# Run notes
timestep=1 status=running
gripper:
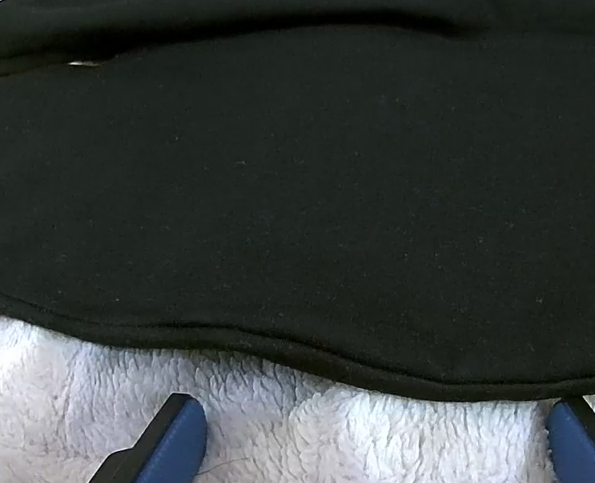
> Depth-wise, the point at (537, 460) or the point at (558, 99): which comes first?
point at (537, 460)
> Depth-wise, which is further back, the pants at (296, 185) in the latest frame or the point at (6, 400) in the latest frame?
pants at (296, 185) in the latest frame
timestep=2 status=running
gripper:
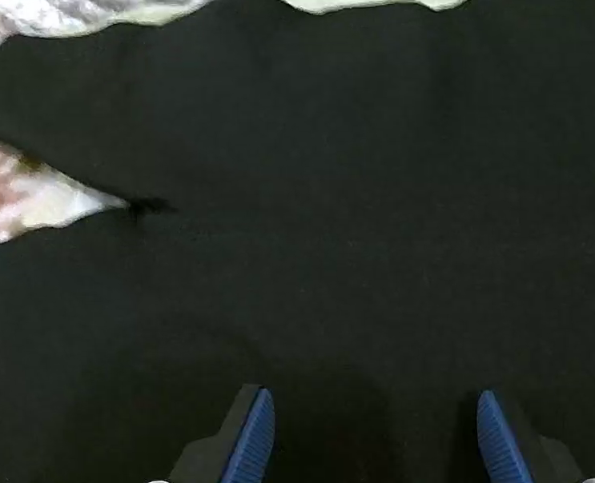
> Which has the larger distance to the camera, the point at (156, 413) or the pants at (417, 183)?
pants at (417, 183)
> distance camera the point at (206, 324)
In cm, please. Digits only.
14.9
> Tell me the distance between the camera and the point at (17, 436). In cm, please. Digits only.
13.7
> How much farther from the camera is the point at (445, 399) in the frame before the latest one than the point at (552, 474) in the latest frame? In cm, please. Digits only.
2.9
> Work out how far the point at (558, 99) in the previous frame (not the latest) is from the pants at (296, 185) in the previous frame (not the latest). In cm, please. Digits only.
11.1
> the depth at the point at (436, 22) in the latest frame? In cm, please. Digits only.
23.6
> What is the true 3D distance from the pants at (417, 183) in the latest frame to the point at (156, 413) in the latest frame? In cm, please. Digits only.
11.4
